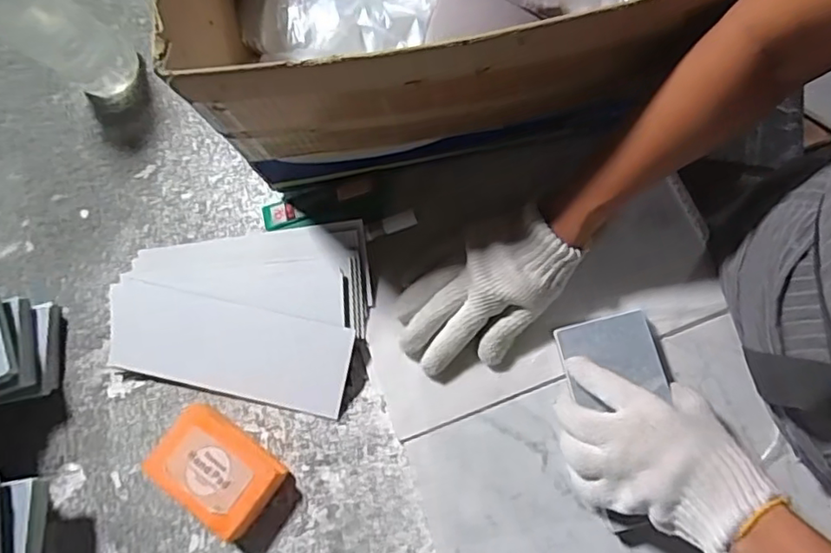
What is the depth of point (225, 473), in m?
0.449
